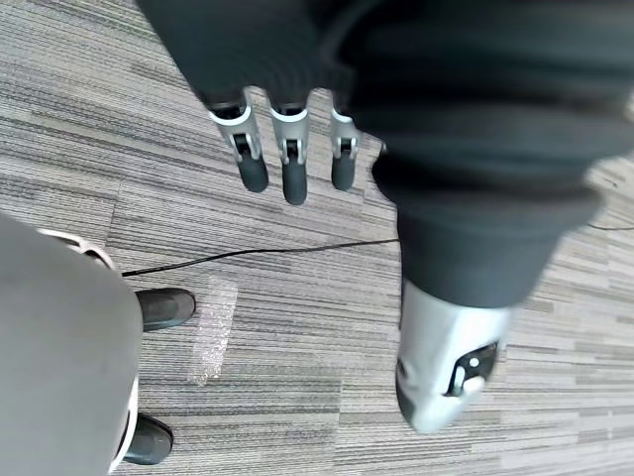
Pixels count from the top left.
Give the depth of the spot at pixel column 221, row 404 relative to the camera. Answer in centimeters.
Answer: 55.1
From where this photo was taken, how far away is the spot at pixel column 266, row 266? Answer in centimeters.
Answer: 59.8
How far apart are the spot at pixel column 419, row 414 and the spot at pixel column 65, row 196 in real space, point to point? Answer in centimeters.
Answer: 60.6
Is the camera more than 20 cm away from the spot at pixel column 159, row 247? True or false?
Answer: true
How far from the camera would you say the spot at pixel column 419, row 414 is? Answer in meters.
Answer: 0.102
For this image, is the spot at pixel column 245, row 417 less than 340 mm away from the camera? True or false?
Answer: false
